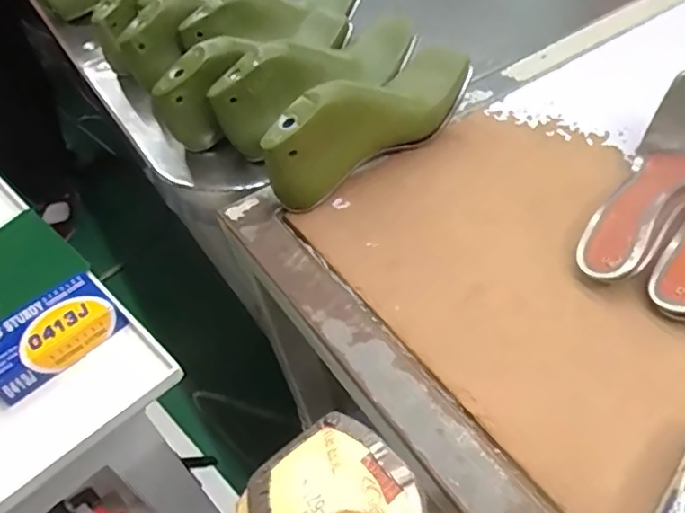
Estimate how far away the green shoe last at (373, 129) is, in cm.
52.7
